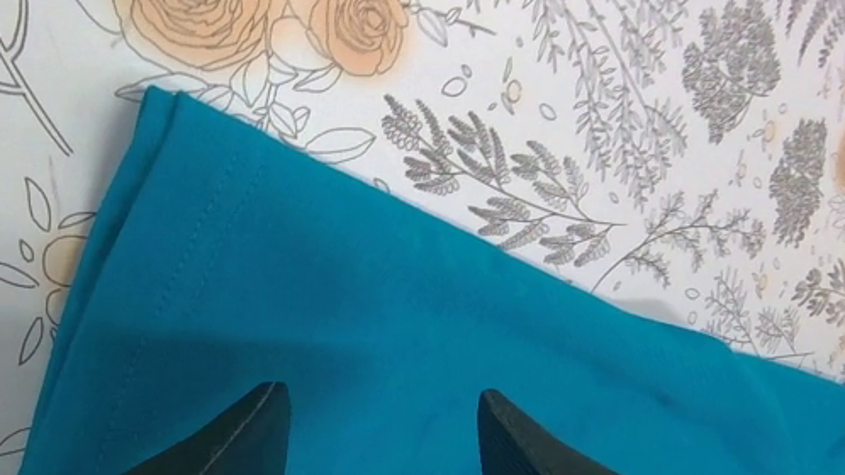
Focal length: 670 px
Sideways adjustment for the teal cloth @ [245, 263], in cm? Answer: I'd say 3.0 centimeters left.
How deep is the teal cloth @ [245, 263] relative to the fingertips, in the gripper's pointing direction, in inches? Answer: Around 1.0 inches to go.
